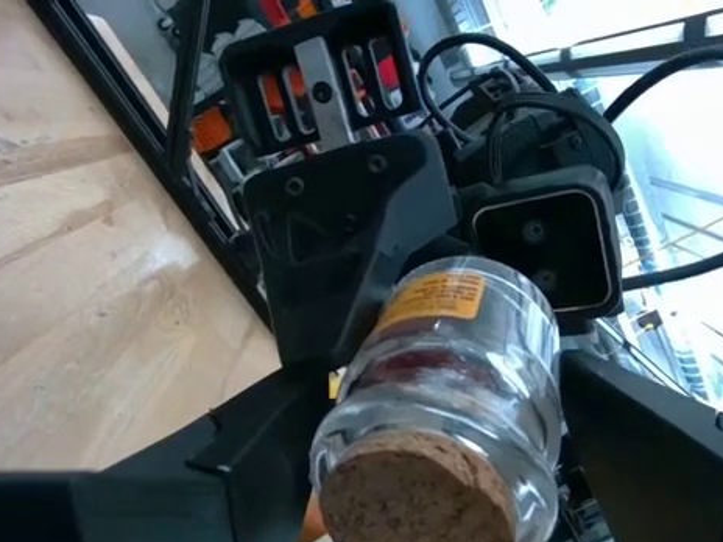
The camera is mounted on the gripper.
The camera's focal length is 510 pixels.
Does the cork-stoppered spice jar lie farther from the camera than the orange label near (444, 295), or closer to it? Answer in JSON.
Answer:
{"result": "closer"}
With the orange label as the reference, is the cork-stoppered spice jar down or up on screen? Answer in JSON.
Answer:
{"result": "down"}
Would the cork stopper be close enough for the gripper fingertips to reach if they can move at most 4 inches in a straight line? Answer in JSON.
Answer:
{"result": true}
